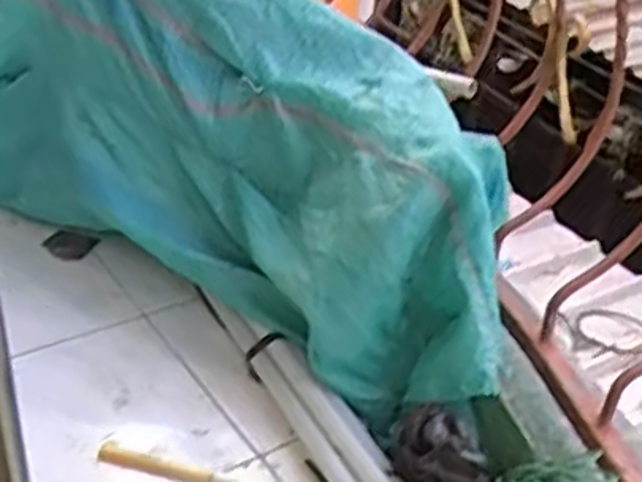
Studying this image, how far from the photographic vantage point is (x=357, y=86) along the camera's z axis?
121.5 cm

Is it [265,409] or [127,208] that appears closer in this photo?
[265,409]

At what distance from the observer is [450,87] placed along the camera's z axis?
1.27 metres

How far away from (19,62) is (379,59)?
1.694 feet

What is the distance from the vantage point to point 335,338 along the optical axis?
1077 millimetres

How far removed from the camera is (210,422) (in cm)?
112.0

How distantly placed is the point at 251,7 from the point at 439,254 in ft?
1.55

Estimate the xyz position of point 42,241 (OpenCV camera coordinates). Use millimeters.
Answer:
(-437, 1, 1428)

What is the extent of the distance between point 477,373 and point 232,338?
1.185ft

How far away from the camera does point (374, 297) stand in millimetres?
1070

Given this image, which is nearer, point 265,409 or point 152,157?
point 265,409

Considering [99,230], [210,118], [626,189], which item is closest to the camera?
[626,189]

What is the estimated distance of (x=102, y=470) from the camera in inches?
41.35

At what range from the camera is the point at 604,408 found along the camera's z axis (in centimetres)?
92.8

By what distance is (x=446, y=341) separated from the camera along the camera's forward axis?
108.4cm

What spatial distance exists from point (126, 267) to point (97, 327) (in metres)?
0.12

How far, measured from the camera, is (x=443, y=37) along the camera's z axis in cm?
145.8

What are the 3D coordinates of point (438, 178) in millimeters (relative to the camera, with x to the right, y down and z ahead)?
(134, -71, 1052)

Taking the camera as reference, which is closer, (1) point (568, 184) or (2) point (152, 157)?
(1) point (568, 184)

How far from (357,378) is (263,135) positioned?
349mm

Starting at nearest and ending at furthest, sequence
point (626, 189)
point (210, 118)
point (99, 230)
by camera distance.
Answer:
1. point (626, 189)
2. point (210, 118)
3. point (99, 230)

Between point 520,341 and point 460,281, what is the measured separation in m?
0.11

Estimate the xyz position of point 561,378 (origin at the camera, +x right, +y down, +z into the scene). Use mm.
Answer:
(264, 150, 1006)
